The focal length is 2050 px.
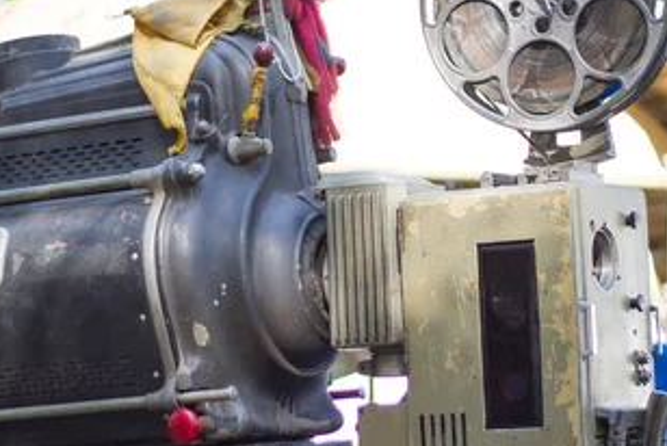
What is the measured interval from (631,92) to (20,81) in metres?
1.91

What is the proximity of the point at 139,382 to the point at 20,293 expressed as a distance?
0.45 metres

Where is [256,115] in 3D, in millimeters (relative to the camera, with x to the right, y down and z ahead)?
(-222, -310, 5952)

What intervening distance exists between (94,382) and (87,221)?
46cm

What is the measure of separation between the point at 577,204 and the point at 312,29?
1.21m

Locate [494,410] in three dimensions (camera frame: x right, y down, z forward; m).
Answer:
(0.44, 0.51, 5.58)

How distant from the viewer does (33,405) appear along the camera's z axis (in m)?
5.97

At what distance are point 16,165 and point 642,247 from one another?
1.88 m

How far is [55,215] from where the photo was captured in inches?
234

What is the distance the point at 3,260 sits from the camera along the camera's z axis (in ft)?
19.6

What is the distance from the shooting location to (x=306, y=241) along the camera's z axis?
5934 millimetres

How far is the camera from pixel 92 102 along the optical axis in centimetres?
615

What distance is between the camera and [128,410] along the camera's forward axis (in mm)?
5794

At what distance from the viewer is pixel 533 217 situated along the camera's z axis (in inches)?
219

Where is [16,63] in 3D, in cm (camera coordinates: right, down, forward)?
(-98, -49, 640)

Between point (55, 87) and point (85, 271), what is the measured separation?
0.73 metres

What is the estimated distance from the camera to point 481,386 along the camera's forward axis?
18.3 feet

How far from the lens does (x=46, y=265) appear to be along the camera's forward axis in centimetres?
588
